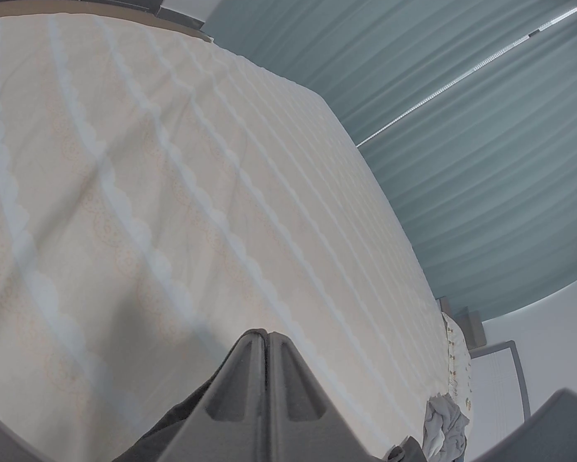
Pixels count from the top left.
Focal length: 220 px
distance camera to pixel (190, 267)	0.164 m
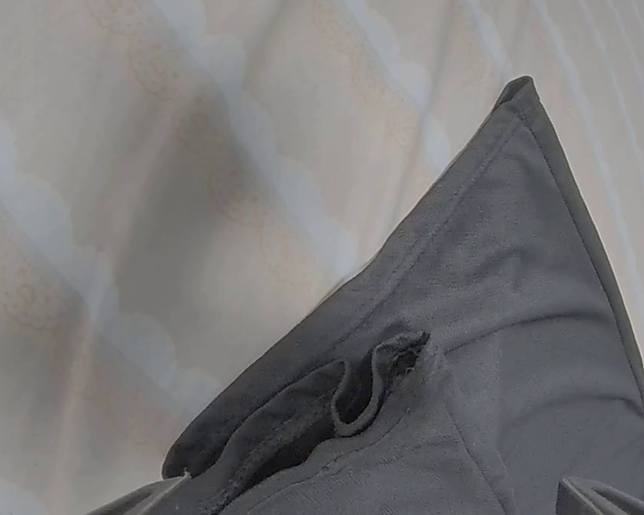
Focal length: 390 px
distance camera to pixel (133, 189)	0.124 m
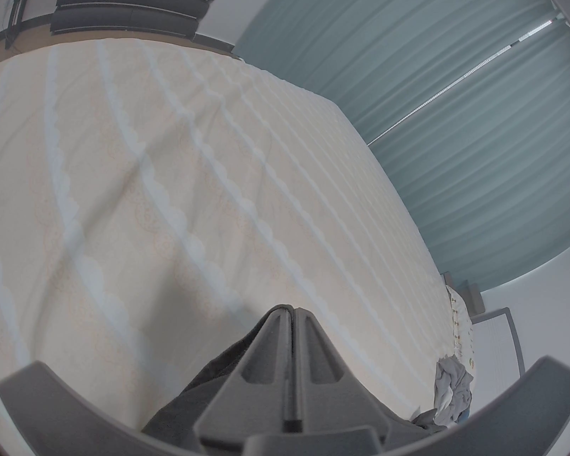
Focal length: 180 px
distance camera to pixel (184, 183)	0.163 m
